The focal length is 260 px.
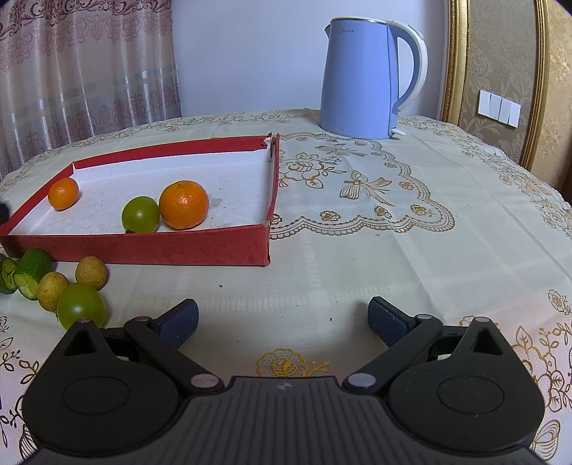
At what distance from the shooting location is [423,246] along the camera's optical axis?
7.90 inches

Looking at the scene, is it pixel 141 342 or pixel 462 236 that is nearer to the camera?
pixel 141 342

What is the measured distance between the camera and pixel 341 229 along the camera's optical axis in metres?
0.22

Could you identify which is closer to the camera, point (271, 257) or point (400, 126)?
point (271, 257)

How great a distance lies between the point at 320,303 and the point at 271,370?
0.173 feet

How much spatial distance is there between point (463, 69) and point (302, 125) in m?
0.63

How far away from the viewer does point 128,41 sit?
804 millimetres

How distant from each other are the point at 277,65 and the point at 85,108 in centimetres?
80.0

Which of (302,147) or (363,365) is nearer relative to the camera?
(363,365)

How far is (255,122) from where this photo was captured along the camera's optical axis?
1.703ft

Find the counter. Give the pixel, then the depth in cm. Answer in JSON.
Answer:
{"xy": [358, 250], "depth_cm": 19.7}

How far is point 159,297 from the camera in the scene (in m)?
0.16

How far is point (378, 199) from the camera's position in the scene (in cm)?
26.1

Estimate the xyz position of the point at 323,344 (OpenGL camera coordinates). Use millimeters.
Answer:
(21, -57, -135)

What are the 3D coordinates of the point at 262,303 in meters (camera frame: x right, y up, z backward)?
(-0.013, -0.040, -0.159)

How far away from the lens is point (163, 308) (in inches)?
6.06

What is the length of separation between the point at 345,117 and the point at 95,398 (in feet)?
1.59

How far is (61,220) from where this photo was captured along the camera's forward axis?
234mm
